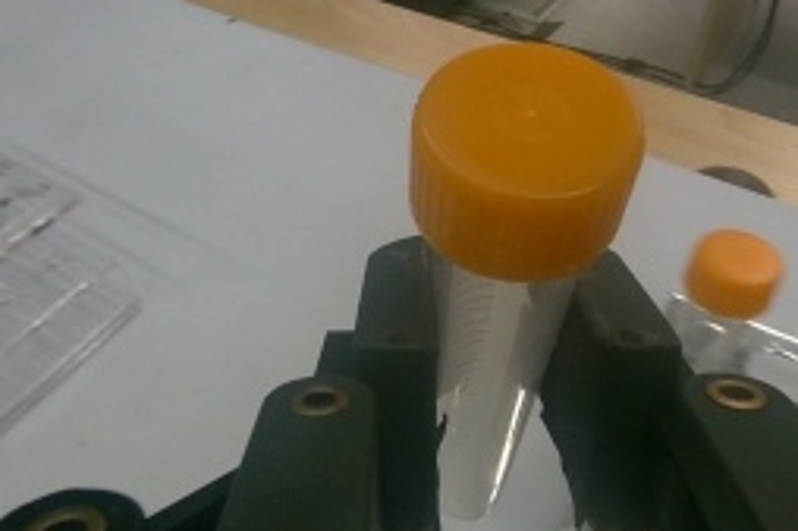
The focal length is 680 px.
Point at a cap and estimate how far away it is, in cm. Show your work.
Location: (733, 274)
Endpoints: (692, 252), (774, 293)
Span in pixels = √((774 - 692)² + (293 - 252)²) = 92 px
Real span ≈ 2.0 cm
Distance from the camera = focal length · real span / span in pixels = 680 · 2.0 / 92 = 14.8 cm
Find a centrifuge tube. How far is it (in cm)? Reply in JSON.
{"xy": [526, 120], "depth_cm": 5.5}
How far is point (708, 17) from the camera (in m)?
1.50
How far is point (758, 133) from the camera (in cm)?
42.5
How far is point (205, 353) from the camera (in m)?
0.30
